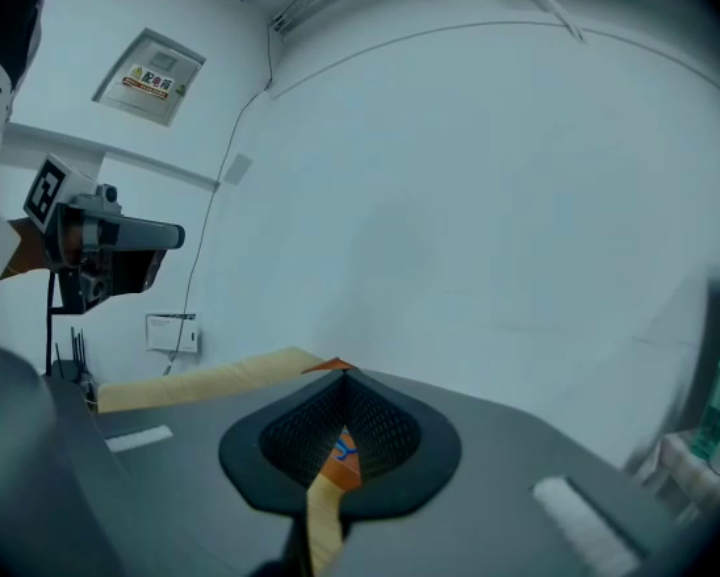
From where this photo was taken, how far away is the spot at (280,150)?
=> 0.825m or so.
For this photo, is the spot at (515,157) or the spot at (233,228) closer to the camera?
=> The spot at (515,157) is nearer.
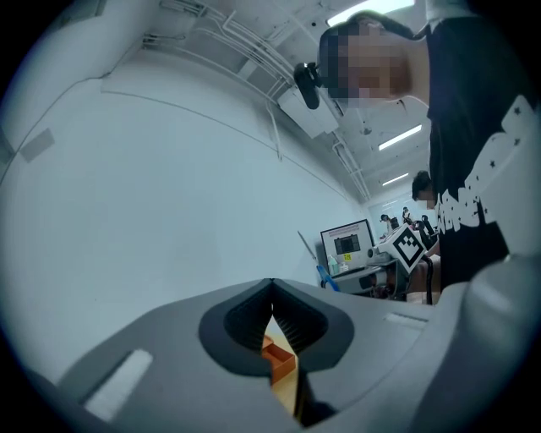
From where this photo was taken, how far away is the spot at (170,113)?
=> 0.576m or so.
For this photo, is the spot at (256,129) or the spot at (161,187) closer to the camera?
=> The spot at (161,187) is nearer.
